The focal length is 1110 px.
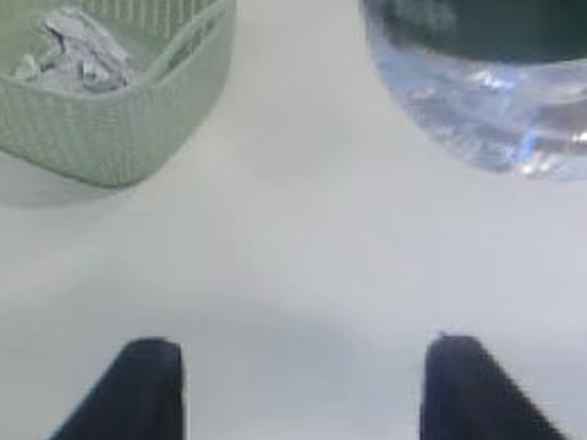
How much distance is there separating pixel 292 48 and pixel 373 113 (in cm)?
8.2

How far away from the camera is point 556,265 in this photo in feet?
2.043

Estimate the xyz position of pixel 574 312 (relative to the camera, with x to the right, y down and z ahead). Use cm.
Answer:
(15.0, 4.9, 60.3)

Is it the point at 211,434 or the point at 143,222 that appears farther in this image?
the point at 143,222

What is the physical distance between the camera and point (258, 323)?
60.4 centimetres

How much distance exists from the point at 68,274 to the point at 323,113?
0.624 ft

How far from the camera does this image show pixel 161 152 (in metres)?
0.663

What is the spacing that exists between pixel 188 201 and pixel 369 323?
0.445ft

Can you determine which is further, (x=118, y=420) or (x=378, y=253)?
(x=378, y=253)

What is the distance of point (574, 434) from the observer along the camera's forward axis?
55.8 centimetres

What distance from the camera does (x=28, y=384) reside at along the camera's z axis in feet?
1.919

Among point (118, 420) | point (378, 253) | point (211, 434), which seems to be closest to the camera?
point (118, 420)

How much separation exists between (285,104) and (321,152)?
0.158 feet

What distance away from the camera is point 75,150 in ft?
2.096

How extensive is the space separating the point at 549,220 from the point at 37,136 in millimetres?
301

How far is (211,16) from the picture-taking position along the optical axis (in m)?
0.624

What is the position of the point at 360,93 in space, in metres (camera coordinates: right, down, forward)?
(0.043, -0.082, 0.713)

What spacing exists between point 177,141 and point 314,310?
141 mm

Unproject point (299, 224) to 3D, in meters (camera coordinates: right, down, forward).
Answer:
(0.003, 0.002, 0.646)

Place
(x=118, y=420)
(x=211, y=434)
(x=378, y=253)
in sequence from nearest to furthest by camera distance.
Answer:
(x=118, y=420) < (x=211, y=434) < (x=378, y=253)

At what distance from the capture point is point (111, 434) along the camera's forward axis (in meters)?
0.097

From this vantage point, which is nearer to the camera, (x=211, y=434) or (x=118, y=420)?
(x=118, y=420)

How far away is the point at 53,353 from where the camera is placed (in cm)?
59.7
